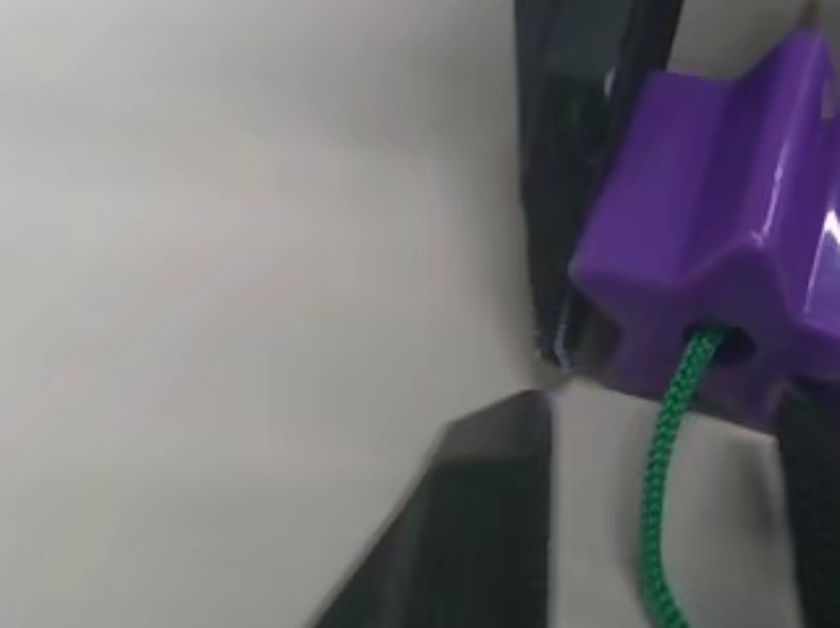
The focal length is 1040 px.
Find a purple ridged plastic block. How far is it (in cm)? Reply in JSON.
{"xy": [749, 208], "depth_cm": 9.4}
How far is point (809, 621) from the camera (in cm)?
8.3
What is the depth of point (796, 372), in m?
0.100
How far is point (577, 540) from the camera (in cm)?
10.3
